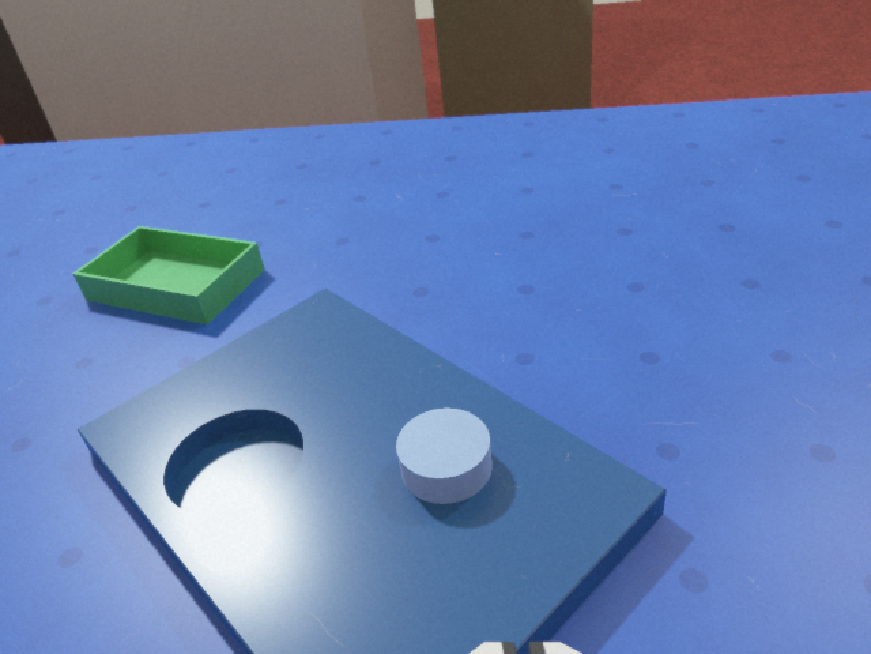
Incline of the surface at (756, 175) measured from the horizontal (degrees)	0°
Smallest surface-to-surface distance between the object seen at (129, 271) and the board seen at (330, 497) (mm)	38 millimetres
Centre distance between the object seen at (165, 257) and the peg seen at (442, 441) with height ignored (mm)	209 millimetres
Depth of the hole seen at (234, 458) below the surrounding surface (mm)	11 millimetres
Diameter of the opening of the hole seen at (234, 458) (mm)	50 millimetres
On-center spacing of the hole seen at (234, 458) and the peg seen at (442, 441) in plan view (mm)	77 millimetres
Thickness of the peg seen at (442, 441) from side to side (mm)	31 millimetres
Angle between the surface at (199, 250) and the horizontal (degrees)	90°
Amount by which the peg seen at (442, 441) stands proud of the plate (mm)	13 millimetres
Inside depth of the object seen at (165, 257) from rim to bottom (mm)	15 millimetres
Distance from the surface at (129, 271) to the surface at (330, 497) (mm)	222 millimetres
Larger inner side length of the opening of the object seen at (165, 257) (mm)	77 millimetres
